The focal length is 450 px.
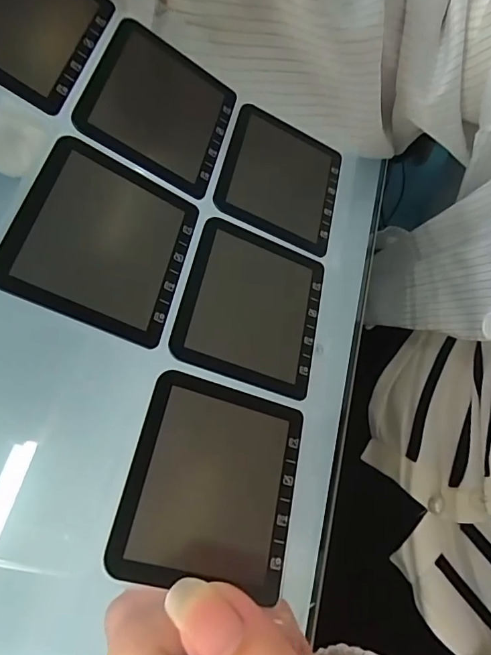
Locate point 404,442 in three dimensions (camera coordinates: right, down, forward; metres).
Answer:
(0.122, 0.087, 0.351)

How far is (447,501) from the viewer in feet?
1.03

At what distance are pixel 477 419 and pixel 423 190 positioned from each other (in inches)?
26.42

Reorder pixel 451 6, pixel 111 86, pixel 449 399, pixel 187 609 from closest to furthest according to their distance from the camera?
pixel 187 609
pixel 111 86
pixel 451 6
pixel 449 399

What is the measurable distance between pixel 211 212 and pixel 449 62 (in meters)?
0.20

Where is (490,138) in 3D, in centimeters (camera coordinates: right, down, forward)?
(15.0, -11.6, 27.3)

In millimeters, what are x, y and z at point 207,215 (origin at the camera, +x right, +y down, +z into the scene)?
(-14, -40, 162)

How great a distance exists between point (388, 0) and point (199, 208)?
0.645 ft

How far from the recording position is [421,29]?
10.44 inches

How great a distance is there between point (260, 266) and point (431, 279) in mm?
228

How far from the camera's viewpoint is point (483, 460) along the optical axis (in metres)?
0.30

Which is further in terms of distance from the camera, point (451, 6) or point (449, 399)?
point (449, 399)

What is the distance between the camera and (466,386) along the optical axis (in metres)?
0.34

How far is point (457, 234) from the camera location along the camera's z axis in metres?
0.32

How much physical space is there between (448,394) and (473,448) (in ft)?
0.15

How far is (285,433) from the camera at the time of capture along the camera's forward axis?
5.84 inches

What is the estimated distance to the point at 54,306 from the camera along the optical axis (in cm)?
12.6

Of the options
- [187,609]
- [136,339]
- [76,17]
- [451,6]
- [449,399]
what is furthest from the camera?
[449,399]

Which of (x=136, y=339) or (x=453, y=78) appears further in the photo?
(x=453, y=78)

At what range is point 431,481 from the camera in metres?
0.33

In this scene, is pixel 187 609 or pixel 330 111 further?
pixel 330 111

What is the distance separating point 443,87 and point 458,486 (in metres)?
0.26

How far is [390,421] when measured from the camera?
0.37m
